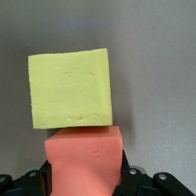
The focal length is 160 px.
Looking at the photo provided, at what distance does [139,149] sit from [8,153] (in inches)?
6.33

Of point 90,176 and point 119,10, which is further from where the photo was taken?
point 119,10

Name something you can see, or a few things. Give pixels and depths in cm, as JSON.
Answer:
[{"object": "red-orange matte foam cube", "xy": [84, 160], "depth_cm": 12.3}]

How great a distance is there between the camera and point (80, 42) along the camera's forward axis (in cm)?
18.3

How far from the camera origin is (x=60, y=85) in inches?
4.86

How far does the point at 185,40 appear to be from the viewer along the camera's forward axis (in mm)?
167

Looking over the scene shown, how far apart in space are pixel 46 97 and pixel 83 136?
0.043 meters

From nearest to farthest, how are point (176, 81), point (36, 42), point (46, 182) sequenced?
1. point (46, 182)
2. point (176, 81)
3. point (36, 42)

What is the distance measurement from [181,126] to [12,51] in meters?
0.217

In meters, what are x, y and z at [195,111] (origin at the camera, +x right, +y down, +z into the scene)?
(0.104, 0.015, 0.167)

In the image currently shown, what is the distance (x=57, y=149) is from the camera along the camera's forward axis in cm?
12.4

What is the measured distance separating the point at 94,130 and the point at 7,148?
12.5 cm

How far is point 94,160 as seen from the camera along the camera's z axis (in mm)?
123

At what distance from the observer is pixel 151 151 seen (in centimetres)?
17.3

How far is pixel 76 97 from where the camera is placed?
0.123 meters

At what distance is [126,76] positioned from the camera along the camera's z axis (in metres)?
0.176

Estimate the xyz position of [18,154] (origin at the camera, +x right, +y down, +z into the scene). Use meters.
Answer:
(-0.098, 0.070, 0.194)

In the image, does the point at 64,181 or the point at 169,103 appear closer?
the point at 64,181
